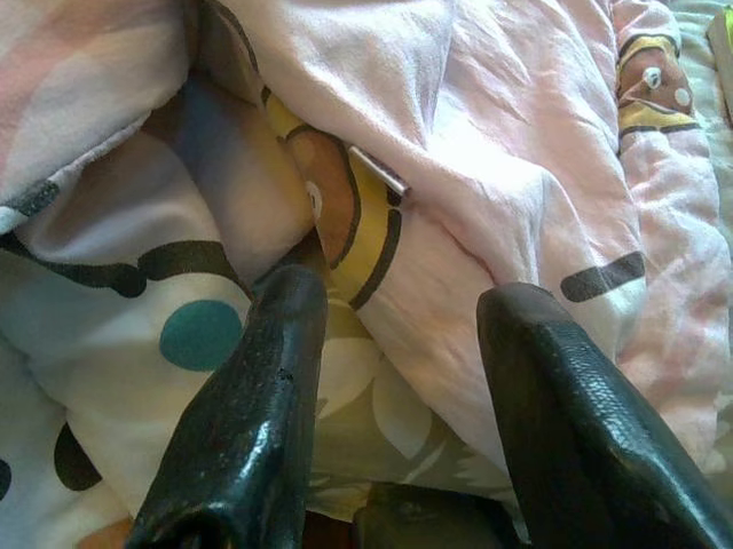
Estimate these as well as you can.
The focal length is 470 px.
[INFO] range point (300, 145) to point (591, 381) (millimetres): 113
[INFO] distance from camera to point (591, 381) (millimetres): 64
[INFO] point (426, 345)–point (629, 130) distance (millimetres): 165
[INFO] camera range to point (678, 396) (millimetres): 180
